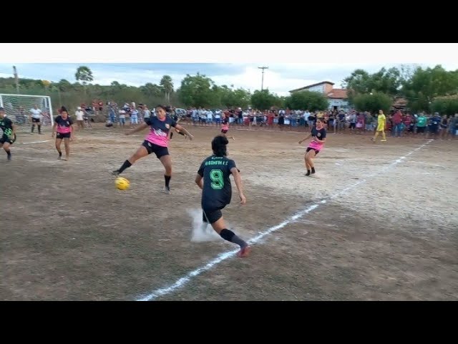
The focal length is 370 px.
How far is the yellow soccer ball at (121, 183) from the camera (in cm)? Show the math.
Opposite edges: (114, 183), (129, 183)
True size ≈ 32.1 cm
Apparent size = 129 - 114 = 15 px
Depth = focal length · true size / apparent size = 370 · 32.1 / 15 = 791.8 cm
